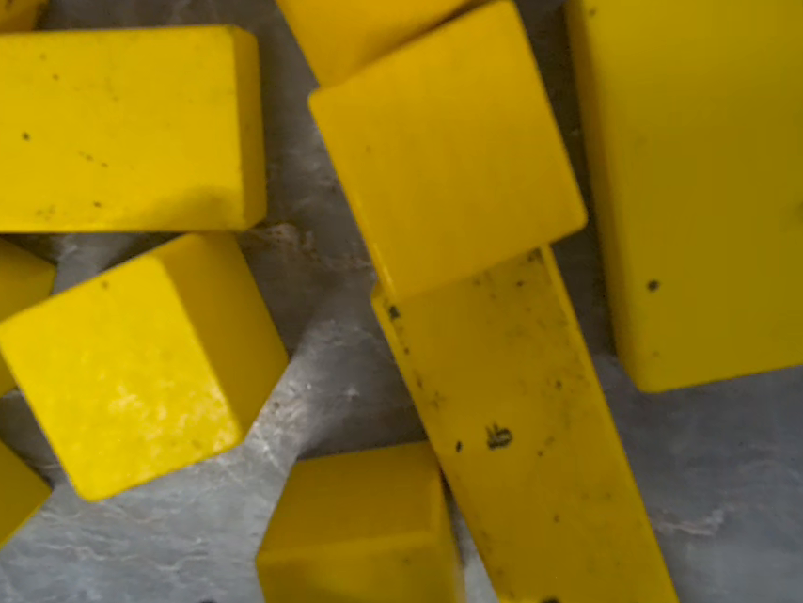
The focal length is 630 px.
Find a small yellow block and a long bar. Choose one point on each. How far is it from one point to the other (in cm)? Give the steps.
Small yellow block: pixel (363, 581), depth ~ 9.9 cm
Long bar: pixel (539, 458), depth ~ 10.8 cm
Difference across the image ~ 3.4 cm
Depth difference = 10.8 - 9.9 = 0.9 cm
Total distance = sqrt(difference across the image**2 + depth difference**2) = sqrt(3.4**2 + 0.9**2) = 3.5 cm
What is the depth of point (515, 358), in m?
0.104
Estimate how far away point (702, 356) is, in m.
0.102
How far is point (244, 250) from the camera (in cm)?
12.0
